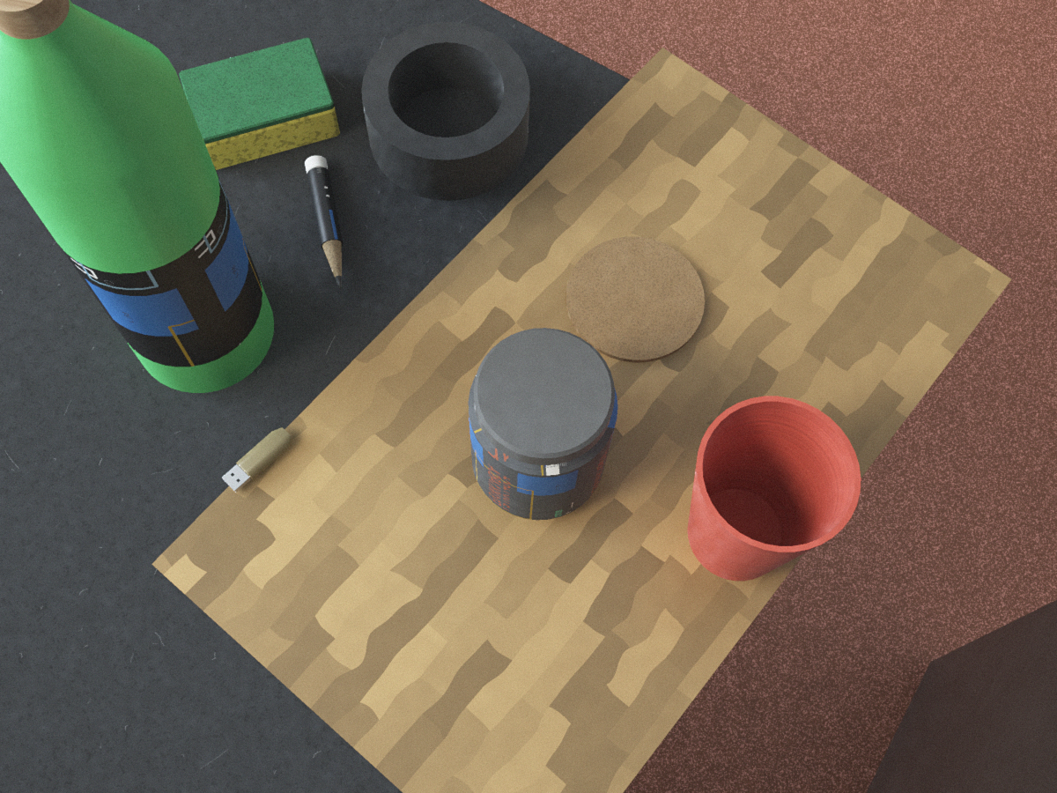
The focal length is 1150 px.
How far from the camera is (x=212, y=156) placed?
765mm

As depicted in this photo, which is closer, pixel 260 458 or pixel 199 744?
pixel 199 744

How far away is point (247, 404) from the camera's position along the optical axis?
716mm

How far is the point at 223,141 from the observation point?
75.6 centimetres

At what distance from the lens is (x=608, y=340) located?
2.406ft

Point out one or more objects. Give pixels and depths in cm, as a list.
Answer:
- marker (325, 212): 75.4 cm
- sponge (261, 102): 75.9 cm

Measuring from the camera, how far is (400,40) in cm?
76.7

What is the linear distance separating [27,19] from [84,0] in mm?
431

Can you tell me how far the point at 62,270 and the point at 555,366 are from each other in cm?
35.4

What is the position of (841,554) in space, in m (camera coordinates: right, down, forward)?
(0.410, 0.207, 1.502)

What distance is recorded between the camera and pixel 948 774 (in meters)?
1.135

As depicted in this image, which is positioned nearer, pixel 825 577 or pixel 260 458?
pixel 260 458

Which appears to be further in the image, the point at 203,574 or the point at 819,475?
the point at 203,574

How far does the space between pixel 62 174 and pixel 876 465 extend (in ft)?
4.142

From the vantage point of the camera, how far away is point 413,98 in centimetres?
80.7

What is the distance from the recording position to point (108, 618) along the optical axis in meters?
0.663

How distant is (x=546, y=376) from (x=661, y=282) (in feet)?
0.571

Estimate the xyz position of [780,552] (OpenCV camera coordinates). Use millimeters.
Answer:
(126, 78, 572)
